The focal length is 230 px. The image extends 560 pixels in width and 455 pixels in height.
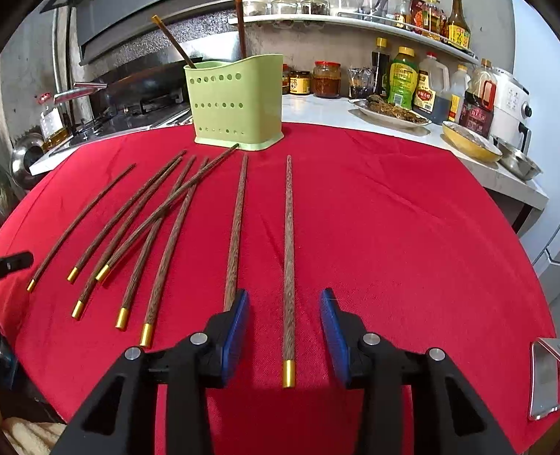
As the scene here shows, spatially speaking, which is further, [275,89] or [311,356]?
[275,89]

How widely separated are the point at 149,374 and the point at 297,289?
0.352ft

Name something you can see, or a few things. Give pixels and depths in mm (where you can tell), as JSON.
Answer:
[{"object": "red cloth", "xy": [391, 245], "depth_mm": 174}, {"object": "stove", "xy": [122, 118], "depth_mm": 631}, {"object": "gold-capped chopstick", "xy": [289, 245], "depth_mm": 174}, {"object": "yellow bowl", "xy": [469, 139]}, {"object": "green holder", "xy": [238, 102], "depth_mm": 267}]

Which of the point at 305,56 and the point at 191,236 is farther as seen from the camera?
the point at 305,56

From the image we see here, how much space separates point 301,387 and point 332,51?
2.867 feet

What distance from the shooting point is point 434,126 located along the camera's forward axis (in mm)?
531

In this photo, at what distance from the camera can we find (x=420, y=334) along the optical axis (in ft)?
0.382

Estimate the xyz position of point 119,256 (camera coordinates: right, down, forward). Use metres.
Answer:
(-0.136, 0.023, 0.156)

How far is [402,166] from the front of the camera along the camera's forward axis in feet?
0.919

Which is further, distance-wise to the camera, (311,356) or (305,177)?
(305,177)

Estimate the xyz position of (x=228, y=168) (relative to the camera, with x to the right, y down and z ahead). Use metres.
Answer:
(-0.063, -0.073, 0.270)

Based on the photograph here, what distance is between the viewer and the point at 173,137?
379 mm

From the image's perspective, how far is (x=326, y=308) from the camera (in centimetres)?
10.5

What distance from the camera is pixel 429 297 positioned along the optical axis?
0.447 feet

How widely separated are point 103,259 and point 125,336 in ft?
0.273

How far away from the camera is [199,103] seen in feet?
0.960

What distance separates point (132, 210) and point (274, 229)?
16.5 centimetres

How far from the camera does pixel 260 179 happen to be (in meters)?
0.248
